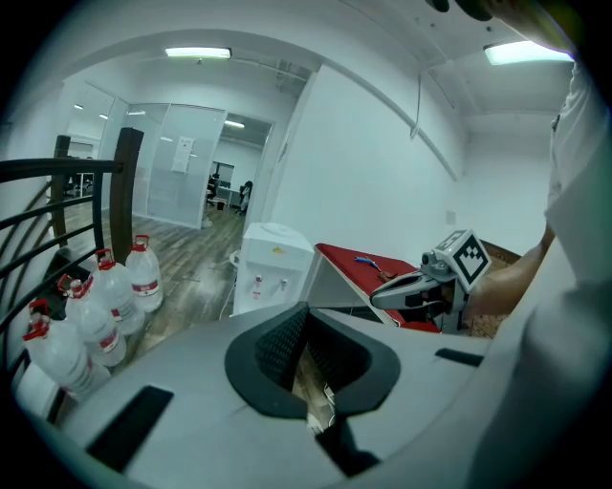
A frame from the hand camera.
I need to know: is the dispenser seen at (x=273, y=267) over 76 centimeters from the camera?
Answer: No
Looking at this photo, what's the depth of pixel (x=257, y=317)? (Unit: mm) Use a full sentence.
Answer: Pixel (x=257, y=317) lies at roughly 77 millimeters from the camera.
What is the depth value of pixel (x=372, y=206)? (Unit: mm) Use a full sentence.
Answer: Pixel (x=372, y=206) appears at a camera distance of 1108 millimeters.
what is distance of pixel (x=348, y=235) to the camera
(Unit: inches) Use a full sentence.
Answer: Pixel (x=348, y=235) sits 44.6 inches from the camera.
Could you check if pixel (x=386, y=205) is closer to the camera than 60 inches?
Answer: Yes
